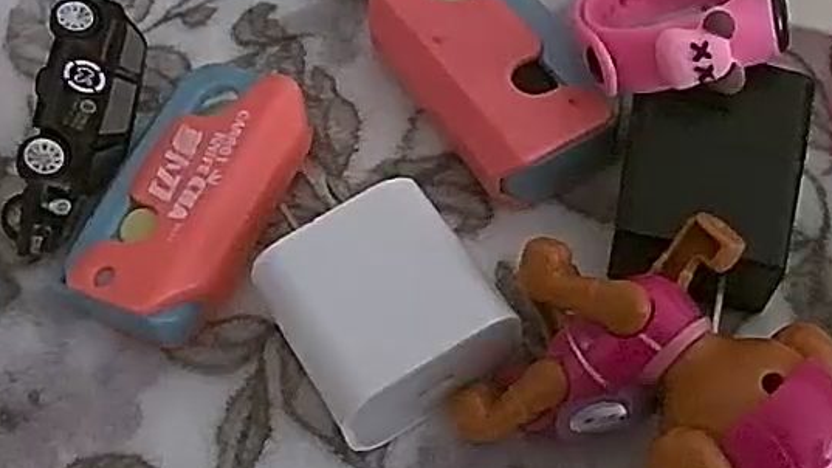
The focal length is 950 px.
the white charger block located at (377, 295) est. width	4 cm.
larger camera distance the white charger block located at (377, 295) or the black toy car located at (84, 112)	The black toy car.
